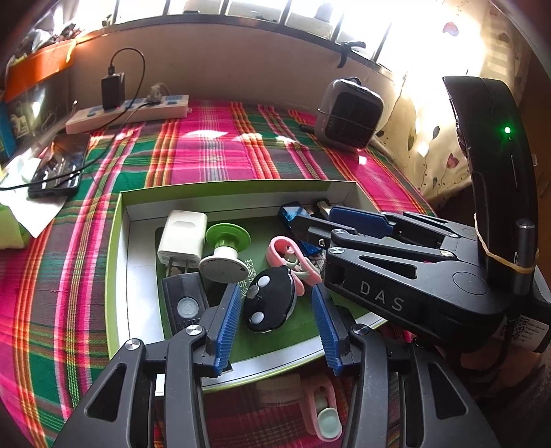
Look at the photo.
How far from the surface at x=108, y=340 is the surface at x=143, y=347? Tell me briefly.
About 3.6 cm.
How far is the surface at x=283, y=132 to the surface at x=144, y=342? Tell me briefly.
Around 37.8 cm.
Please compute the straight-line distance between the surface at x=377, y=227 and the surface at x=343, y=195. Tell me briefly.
Looks like 10.7 cm.
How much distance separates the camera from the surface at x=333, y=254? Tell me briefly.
Estimated at 8.9 cm.
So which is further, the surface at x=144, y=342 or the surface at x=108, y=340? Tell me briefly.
The surface at x=144, y=342 is the farther one.
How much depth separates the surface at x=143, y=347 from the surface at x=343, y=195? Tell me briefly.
Something like 18.0 cm.
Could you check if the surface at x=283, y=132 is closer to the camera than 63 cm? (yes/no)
yes
